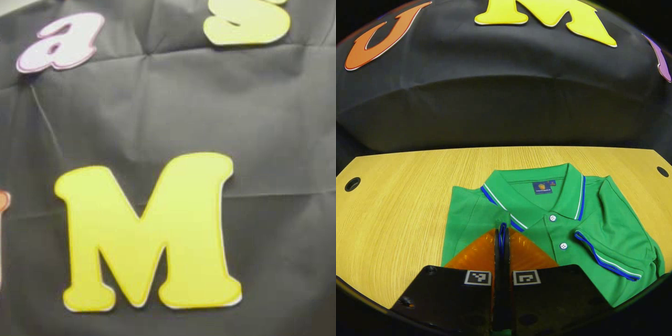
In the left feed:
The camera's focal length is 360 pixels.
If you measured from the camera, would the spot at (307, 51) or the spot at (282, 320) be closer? The spot at (282, 320).
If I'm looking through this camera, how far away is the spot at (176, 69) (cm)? 79.0 cm.
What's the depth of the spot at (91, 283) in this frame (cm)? 66.0 cm.
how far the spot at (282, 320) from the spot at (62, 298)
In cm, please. 44.4 cm.
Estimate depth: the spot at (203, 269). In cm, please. 61.2 cm.
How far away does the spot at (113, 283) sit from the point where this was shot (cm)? 65.1 cm.
